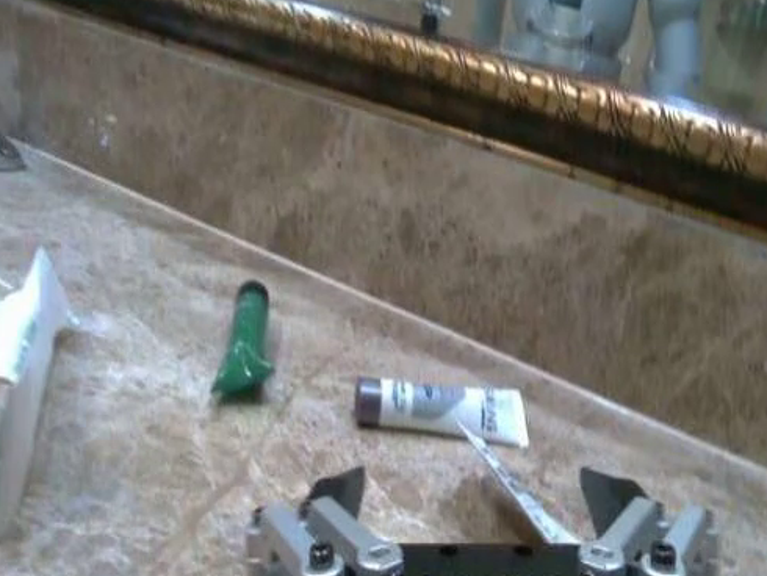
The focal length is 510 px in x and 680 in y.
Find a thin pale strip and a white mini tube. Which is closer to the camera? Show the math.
Thin pale strip: pixel (520, 496), depth ≈ 28.1 cm
White mini tube: pixel (440, 407), depth ≈ 32.0 cm
Depths: 28.1 < 32.0
Answer: thin pale strip
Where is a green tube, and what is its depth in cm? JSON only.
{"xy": [243, 342], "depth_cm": 31.8}
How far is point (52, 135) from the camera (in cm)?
58.6
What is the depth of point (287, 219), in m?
0.49
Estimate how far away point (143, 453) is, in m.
0.26
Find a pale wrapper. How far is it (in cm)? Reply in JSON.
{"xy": [7, 393], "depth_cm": 19.5}
